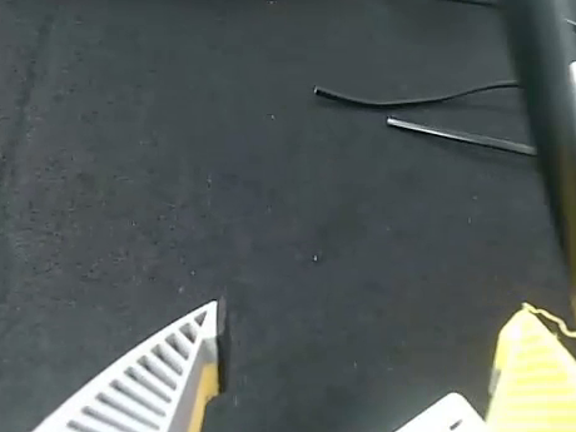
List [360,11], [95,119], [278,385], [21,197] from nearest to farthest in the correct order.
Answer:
[278,385], [21,197], [95,119], [360,11]

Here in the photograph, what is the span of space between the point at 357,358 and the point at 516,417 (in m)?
0.13

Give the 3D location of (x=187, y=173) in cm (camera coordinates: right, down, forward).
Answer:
(-4.7, -2.0, 26.4)

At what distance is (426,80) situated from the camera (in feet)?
1.10

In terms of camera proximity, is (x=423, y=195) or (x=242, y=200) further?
(x=423, y=195)

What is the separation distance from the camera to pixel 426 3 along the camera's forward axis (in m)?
0.39

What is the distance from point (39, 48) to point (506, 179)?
0.833ft

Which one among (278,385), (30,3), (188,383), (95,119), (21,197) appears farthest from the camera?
(30,3)

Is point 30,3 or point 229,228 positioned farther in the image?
point 30,3

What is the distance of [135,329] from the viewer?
214mm

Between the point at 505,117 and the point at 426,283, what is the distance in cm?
12.9

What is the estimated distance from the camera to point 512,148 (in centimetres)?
30.8

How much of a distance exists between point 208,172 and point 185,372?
0.586ft

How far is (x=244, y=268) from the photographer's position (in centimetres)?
23.8

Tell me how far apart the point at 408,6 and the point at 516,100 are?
97 millimetres

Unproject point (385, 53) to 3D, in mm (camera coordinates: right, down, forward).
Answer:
(58, -97, 345)

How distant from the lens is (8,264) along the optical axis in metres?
0.22

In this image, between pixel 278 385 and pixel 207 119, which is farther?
pixel 207 119

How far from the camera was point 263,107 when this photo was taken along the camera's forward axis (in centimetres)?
30.0

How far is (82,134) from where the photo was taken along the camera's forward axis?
26.8 centimetres

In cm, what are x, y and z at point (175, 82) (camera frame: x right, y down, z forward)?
(-6.0, -7.1, 30.1)

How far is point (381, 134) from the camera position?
0.30 meters

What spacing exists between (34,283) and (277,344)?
0.10 metres
